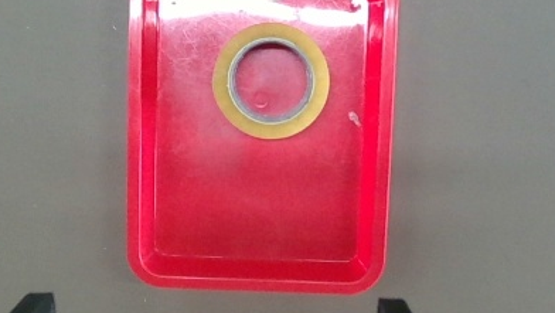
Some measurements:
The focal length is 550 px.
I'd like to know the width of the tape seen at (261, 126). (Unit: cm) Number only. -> 11.1
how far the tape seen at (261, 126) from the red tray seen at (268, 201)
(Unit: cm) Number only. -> 10.0
